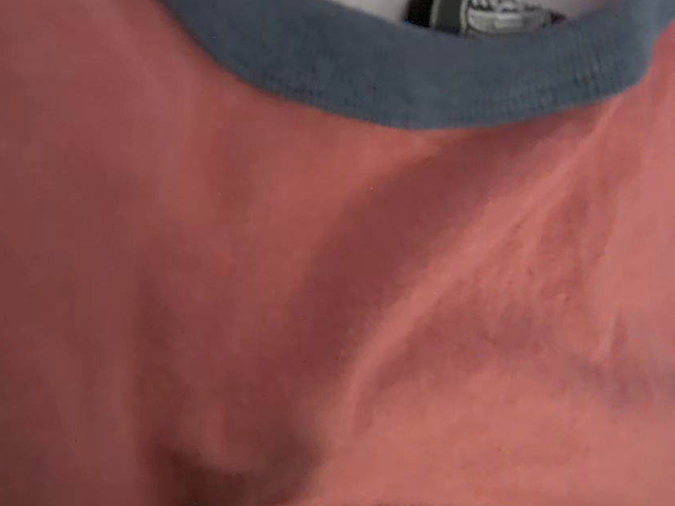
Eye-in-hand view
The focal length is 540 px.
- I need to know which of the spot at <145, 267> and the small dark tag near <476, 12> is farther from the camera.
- The small dark tag near <476, 12>
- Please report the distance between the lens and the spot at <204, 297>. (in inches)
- 3.6 inches
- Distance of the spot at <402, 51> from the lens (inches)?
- 4.1 inches
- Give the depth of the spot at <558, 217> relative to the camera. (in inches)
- 5.4 inches
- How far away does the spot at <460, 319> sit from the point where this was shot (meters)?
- 0.121 meters
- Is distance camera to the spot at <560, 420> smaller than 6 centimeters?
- No
